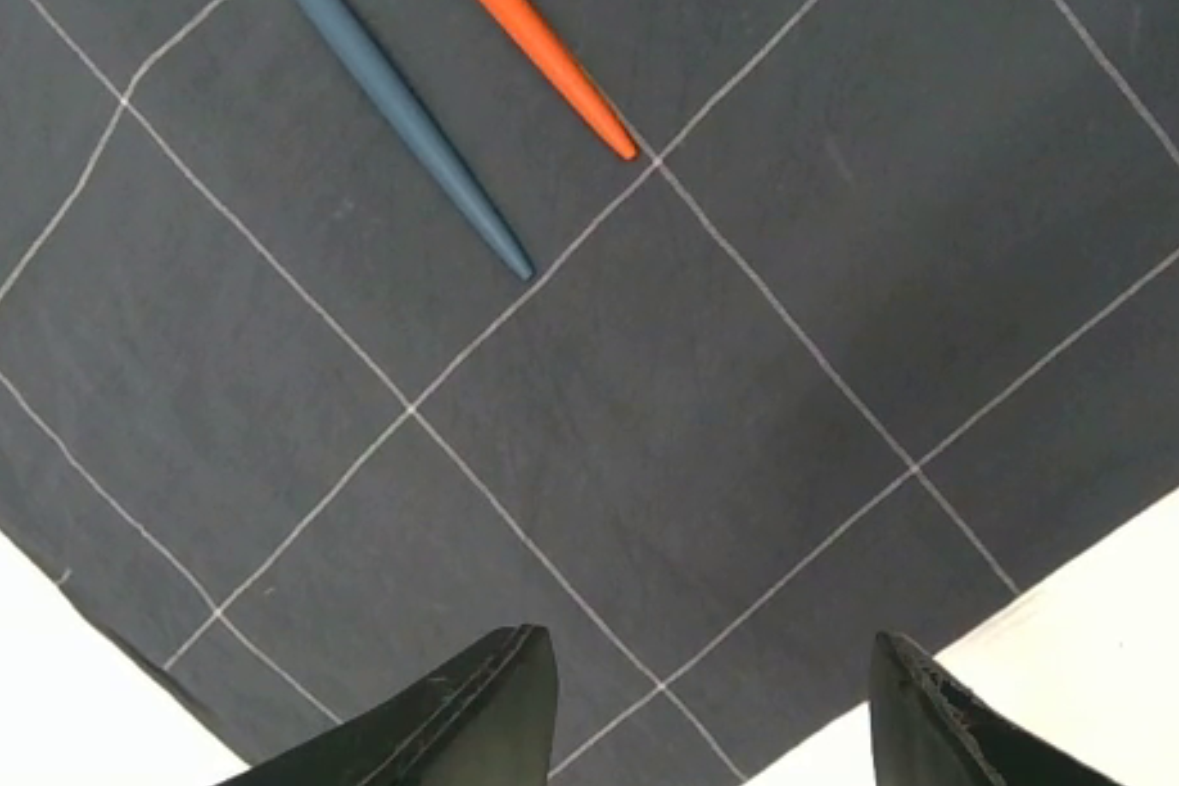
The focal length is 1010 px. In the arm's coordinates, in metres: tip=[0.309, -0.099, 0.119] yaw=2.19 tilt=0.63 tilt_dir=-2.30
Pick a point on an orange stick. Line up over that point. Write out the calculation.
Orange stick: at (525, 26)
Spot straight below the gripper: (793, 486)
Error right in the picture ≈ -0.063 m
Error up in the picture ≈ 0.105 m
Picture right, in the arm's axes = (cos(yaw), sin(yaw)) = (cos(2.19), sin(2.19)) = (-0.580, 0.814)
Picture up, in the arm's axes = (-sin(yaw), cos(yaw)) = (-0.814, -0.580)
Move = error right × picture right + error up × picture up = -0.063 × (-0.580, 0.814) + 0.105 × (-0.814, -0.580) = (-0.049, -0.112) m
Target = tip + move = (0.309, -0.099) + (-0.049, -0.112) = (0.260, -0.211) m
Distance to move = √((-0.049)² + (-0.112)²) = 0.122 m
Lined up to begin with (within 0.02 m)? 0.122 ≥ 0.02, so no
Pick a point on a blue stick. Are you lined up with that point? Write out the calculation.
Blue stick: at (396, 98)
Spot straight below the gripper: (793, 486)
Error right in the picture ≈ -0.094 m
Error up in the picture ≈ 0.090 m
Picture right, in the arm's axes = (cos(yaw), sin(yaw)) = (cos(2.19), sin(2.19)) = (-0.580, 0.814)
Picture up, in the arm's axes = (-sin(yaw), cos(yaw)) = (-0.814, -0.580)
Move = error right × picture right + error up × picture up = -0.094 × (-0.580, 0.814) + 0.090 × (-0.814, -0.580) = (-0.019, -0.129) m
Target = tip + move = (0.309, -0.099) + (-0.019, -0.129) = (0.290, -0.228) m
Distance to move = √((-0.019)² + (-0.129)²) = 0.130 m
Lined up (within 0.02 m)? 0.130 ≥ 0.02, so no
